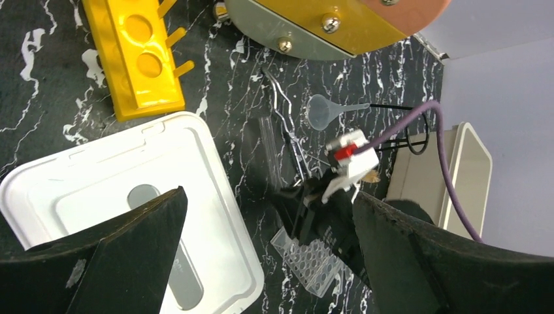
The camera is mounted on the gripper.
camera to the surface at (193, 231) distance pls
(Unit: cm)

Close to 35.1cm.

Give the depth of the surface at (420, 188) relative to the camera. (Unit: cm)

58.5cm.

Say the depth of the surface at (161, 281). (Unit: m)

It's about 0.117m away.

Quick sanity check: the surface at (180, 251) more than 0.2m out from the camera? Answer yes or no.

yes

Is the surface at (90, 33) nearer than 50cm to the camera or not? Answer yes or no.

yes

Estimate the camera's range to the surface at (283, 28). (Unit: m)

Looks like 0.352m.

